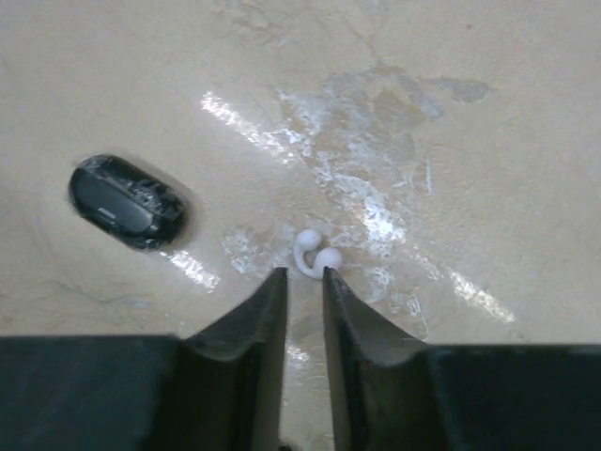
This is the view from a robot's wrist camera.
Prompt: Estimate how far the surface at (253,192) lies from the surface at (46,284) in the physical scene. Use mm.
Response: 136 mm

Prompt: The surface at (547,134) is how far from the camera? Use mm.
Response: 199 mm

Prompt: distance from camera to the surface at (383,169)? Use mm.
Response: 205 mm

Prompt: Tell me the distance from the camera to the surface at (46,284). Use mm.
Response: 217 mm

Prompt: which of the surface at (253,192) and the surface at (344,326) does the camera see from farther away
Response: The surface at (253,192)

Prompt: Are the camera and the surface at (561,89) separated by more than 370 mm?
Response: No

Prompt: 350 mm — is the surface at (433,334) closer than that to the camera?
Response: Yes

